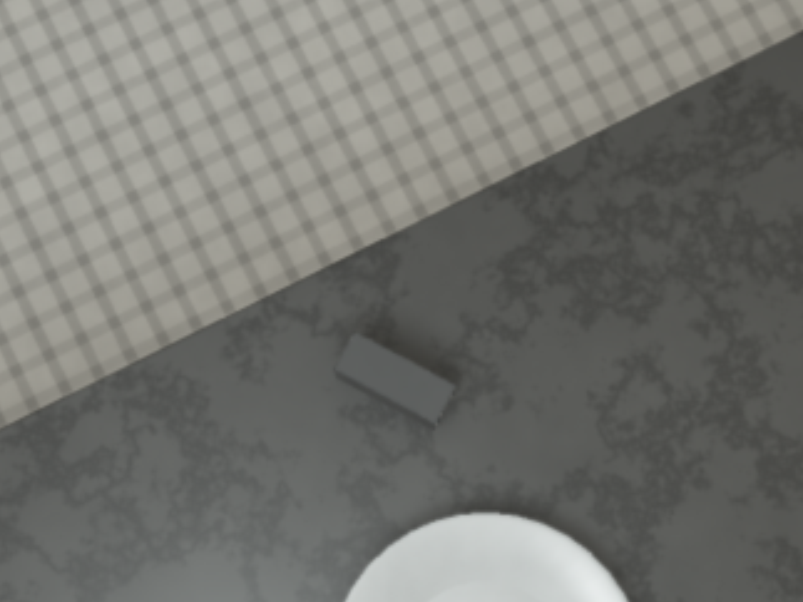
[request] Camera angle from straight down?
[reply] 12 degrees
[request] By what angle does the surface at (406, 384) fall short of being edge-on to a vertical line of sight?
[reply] 90 degrees
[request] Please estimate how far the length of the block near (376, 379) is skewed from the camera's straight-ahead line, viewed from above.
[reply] 65 degrees
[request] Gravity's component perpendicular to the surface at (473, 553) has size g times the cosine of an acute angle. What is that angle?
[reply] 23 degrees
